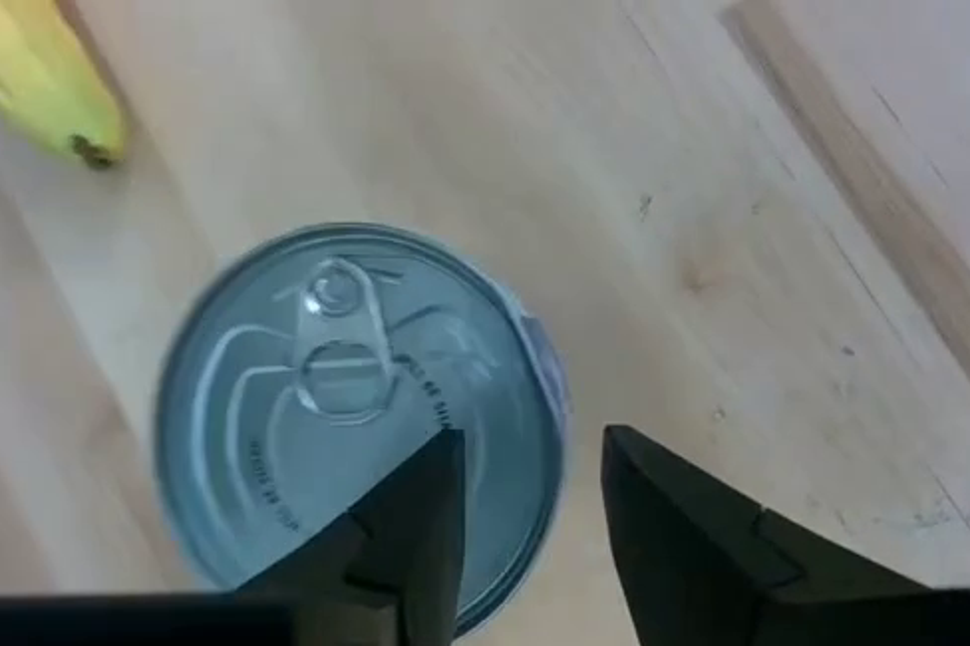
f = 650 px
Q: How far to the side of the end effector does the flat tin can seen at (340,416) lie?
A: 3.6 centimeters left
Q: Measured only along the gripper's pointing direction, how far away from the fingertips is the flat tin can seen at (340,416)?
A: 0.9 centimeters
